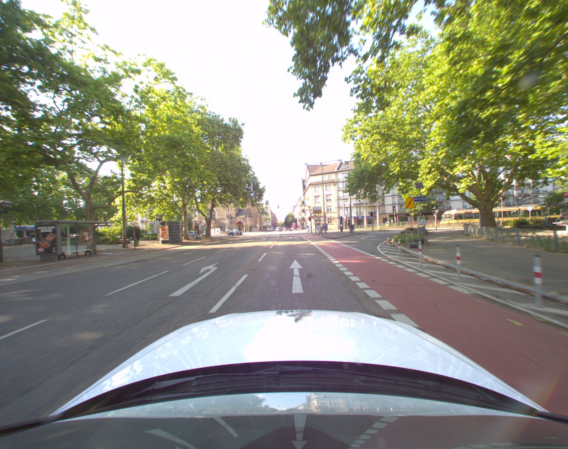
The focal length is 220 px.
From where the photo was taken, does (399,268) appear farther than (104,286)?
Yes

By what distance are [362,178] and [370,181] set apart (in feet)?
3.20

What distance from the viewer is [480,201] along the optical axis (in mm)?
21614

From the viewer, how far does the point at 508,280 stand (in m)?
5.23

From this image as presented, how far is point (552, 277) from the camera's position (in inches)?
206

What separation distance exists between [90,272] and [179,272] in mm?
4374

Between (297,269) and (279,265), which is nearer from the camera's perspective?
(297,269)

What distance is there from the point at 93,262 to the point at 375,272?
1583 cm

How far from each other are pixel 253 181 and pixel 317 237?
2074 cm

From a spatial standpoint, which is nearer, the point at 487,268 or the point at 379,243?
the point at 487,268

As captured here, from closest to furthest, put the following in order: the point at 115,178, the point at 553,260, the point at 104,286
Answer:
1. the point at 104,286
2. the point at 553,260
3. the point at 115,178

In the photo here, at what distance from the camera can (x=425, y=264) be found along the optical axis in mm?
7851

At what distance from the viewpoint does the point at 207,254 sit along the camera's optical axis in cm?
1417

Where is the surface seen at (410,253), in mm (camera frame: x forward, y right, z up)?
(10777, 6299, -1406)

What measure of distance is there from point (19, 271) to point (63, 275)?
361 cm

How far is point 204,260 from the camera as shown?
1103 centimetres

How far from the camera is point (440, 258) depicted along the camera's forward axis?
8.52 metres

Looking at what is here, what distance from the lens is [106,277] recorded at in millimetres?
7872

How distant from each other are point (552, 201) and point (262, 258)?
39.7 m

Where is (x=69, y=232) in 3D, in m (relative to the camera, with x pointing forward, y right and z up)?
(15.97, -14.87, -0.55)

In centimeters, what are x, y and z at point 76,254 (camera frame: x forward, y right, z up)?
(1841, -1666, -238)

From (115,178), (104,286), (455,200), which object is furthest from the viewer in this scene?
(455,200)

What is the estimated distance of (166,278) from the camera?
23.2 feet
